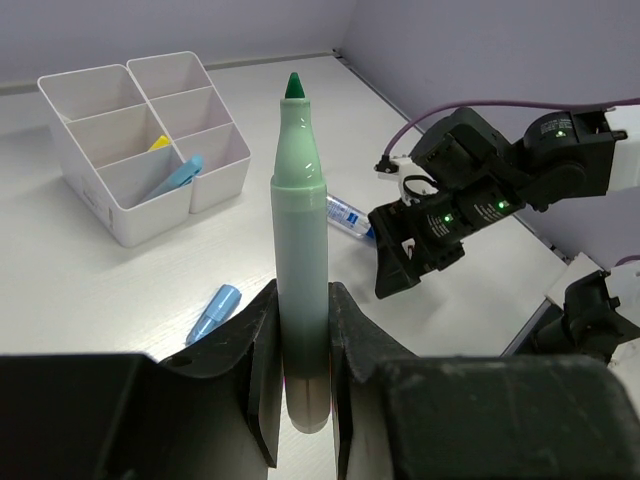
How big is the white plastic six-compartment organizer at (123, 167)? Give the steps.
Real span ≈ 21.5 cm
Edge pixels: (63, 174), (219, 96)
Apparent span = √((219 − 63)² + (174 − 96)²) = 174 px
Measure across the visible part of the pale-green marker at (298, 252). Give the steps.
Real span ≈ 1.4 cm
Edge pixels: (275, 253), (327, 252)
Apparent span = √((327 − 275)² + (253 − 252)²) = 52 px
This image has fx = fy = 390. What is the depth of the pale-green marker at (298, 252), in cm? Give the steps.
Distance = focal length × real span / apparent span = 390 × 1.4 / 52 = 10.5 cm
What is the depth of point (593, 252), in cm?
75.2
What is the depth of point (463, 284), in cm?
61.2
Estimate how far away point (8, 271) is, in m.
0.400
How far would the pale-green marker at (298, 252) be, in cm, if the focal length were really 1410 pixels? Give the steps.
Distance = focal length × real span / apparent span = 1410 × 1.4 / 52 = 38.0 cm
